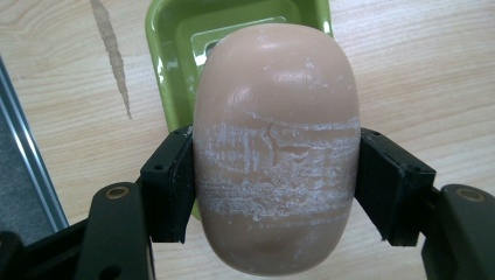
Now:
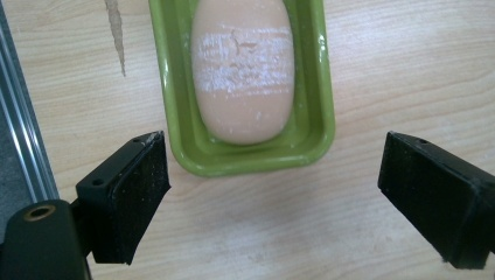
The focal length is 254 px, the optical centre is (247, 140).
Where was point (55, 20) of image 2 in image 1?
[55, 65]
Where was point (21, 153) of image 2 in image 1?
[29, 164]
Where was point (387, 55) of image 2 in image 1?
[401, 83]
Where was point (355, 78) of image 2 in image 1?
[368, 109]
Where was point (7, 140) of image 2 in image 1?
[14, 151]
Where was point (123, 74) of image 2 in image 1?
[129, 116]
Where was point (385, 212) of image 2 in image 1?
hidden
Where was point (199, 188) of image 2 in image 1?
hidden
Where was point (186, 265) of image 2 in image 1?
out of view
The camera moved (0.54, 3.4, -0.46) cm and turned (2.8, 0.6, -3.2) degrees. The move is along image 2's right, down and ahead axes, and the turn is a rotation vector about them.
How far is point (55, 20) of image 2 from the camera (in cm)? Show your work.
In image 1: (55, 65)
Lens distortion: small
With the camera's turn undone = (55, 65) rotated by (-2.8, -0.6, 3.2) degrees = (58, 67)
Disparity in y = 67 - 20 = 47 px
Pixels from centre = 67 - 140 = -73 px
Depth = (focal length * move down - pixels from centre * move ahead) / disparity = (254 * 3.4 - (-73) * (-0.46)) / 47 = (863.6 - 33.58) / 47 = 830.02 / 47 = 17.7 cm
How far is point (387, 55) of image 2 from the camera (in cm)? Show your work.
In image 1: (401, 83)
Lens distortion: small
With the camera's turn undone = (401, 83) rotated by (-2.8, -0.6, 3.2) degrees = (399, 105)
Disparity in y = 105 - 55 = 50 px
Pixels from centre = 105 - 140 = -35 px
Depth = (focal length * move down - pixels from centre * move ahead) / disparity = (254 * 3.4 - (-35) * (-0.46)) / 50 = (863.6 - 16.1) / 50 = 847.5 / 50 = 16.9 cm
